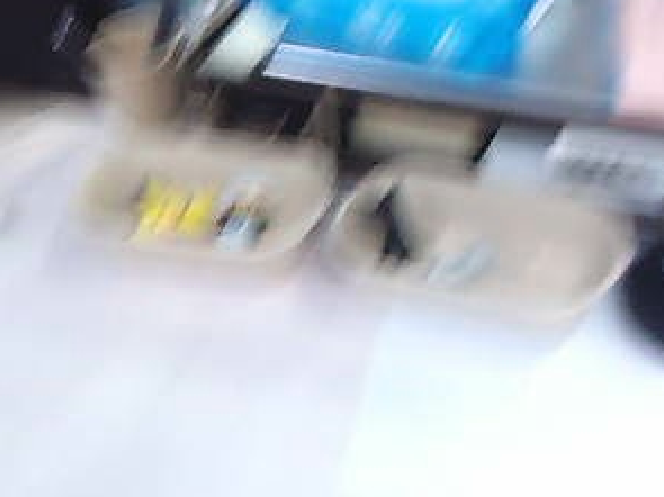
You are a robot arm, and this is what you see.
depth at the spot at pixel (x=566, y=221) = 70 cm
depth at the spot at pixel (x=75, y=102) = 93 cm
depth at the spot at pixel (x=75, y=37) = 85 cm
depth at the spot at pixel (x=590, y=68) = 68 cm
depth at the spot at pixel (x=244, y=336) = 69 cm
